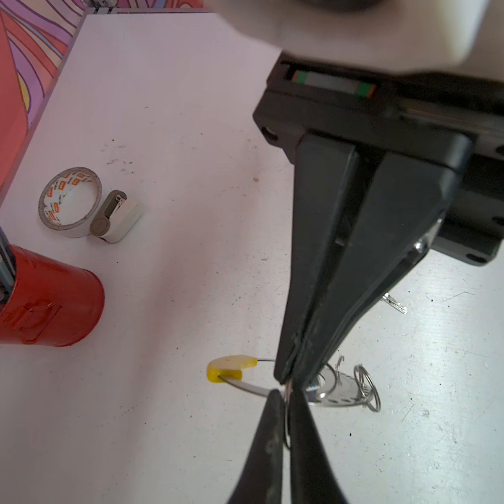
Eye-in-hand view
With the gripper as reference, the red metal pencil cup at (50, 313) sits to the left.
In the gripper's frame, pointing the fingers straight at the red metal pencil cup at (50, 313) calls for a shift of 239 mm to the left and 98 mm down.
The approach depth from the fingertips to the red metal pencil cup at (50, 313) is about 171 mm.
